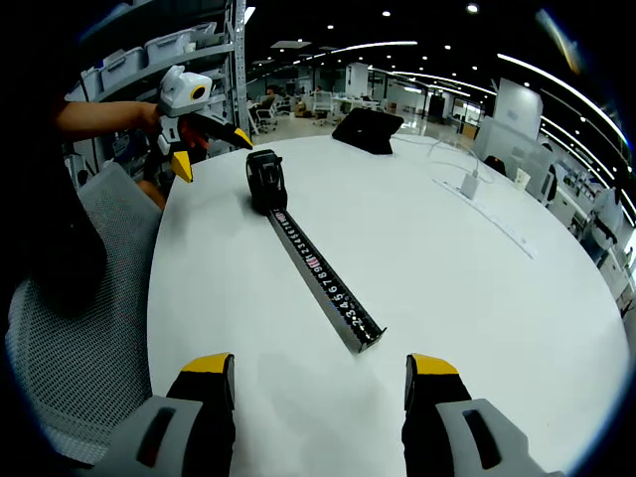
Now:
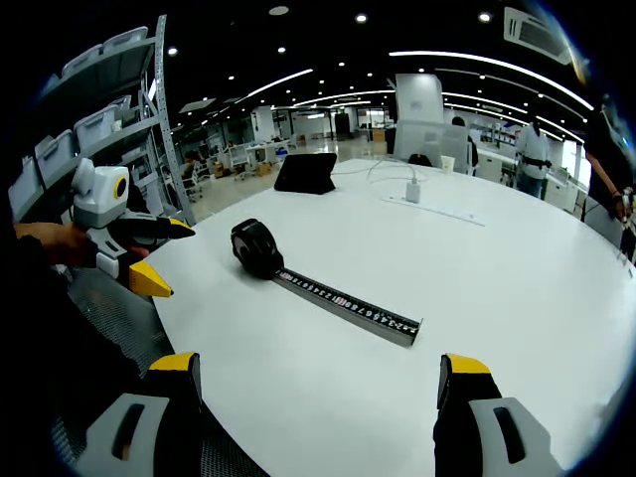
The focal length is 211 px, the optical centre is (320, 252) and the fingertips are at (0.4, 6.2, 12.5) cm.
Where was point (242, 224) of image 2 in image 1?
[258, 152]
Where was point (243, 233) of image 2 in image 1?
[253, 160]
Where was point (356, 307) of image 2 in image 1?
[324, 276]
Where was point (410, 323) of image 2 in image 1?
[371, 325]
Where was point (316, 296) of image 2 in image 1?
[293, 247]
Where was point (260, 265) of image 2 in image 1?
[261, 198]
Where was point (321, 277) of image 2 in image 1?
[314, 231]
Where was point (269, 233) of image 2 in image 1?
[280, 168]
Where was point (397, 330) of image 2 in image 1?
[351, 326]
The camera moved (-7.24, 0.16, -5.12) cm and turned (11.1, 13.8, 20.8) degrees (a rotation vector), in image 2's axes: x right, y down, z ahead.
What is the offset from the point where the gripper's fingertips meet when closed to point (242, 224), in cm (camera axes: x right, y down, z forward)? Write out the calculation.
Same point in image 1: (258, 152)
Lens distortion: too large to triangulate
Estimated depth ≈ 31.0 cm
Right of the camera ≈ -12.1 cm
Down from the camera ≈ -4.4 cm
Offset = (right, down, depth) − fingertips = (-12.1, -4.4, 31.0) − (0.4, 6.2, 12.5) = (-12.5, -10.6, 18.5) cm
Is that point where the fingertips would close? no
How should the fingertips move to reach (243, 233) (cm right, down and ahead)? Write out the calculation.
Same point in image 1: (253, 160)
Lens distortion: too large to triangulate
Estimated depth ≈ 30.3 cm
Right of the camera ≈ -11.6 cm
Down from the camera ≈ -3.0 cm
Offset = (right, down, depth) − fingertips = (-11.6, -3.0, 30.3) − (0.4, 6.2, 12.5) = (-12.0, -9.2, 17.8) cm
Is that point where the fingertips would close? no
